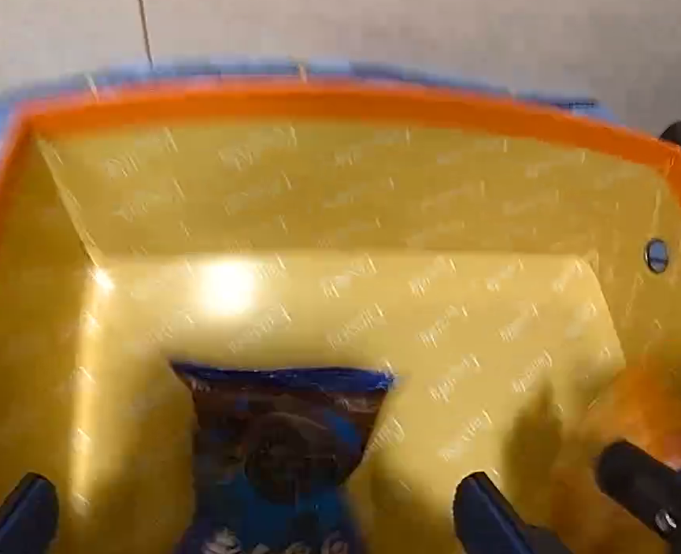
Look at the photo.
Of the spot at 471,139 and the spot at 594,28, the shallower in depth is the spot at 471,139.
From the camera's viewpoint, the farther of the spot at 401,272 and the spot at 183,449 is the spot at 401,272.
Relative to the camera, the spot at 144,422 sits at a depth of 8.1 inches.
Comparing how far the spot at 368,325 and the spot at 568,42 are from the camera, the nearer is the spot at 368,325.
